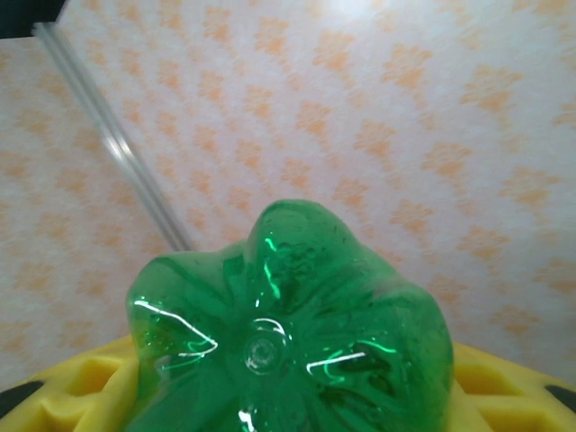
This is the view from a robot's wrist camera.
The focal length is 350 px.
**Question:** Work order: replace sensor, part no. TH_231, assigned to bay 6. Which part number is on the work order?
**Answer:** The part number is TH_231.

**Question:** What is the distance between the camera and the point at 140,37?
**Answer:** 23.4 in

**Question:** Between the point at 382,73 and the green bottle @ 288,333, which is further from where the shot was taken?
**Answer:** The point at 382,73

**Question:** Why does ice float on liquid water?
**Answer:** Ice floats because it is less dense than liquid water.

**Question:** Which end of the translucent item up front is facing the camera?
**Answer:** Its lobed base is facing the camera.

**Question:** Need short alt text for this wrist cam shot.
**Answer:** A green plastic bottle seen base-first between yellow gripper fingers, with an orange floral pattern behind it.

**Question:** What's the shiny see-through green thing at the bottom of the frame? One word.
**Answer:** Bottle

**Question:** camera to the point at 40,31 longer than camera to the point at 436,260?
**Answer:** Yes

